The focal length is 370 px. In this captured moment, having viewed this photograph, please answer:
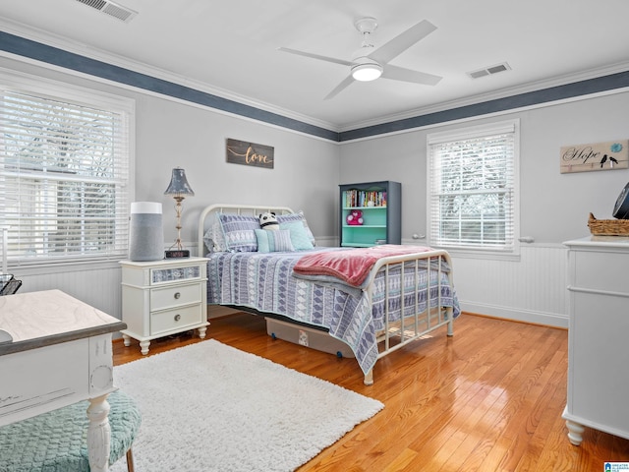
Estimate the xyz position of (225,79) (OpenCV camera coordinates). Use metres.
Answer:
(-0.93, -1.64, 3.89)

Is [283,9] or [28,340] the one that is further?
[283,9]

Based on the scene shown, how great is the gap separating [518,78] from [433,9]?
1.76 m

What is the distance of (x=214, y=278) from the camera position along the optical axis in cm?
372

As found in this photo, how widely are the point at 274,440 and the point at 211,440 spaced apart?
305 mm

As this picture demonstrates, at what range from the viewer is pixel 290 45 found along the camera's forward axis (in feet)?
10.4

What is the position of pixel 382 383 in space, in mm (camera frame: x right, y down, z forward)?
(457, 983, 2492)

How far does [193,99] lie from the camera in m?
3.96

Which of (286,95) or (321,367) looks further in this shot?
(286,95)

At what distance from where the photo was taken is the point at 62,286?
308cm

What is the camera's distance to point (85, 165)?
323 centimetres

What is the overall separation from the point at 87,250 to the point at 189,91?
1.89 metres

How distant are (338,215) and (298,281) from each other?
2.80 metres

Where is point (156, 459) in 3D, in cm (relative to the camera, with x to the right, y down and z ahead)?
(-70, 99, 165)

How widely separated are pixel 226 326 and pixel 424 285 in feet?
6.77

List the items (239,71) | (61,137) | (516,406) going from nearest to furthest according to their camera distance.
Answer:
(516,406) → (61,137) → (239,71)

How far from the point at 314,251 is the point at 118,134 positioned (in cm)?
220

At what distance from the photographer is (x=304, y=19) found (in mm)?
2729

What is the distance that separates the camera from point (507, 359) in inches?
116

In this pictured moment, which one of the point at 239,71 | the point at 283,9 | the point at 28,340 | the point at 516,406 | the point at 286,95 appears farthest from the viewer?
the point at 286,95

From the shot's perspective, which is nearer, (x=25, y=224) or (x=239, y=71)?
(x=25, y=224)

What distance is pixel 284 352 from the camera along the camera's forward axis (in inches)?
121

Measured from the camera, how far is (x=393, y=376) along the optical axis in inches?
103
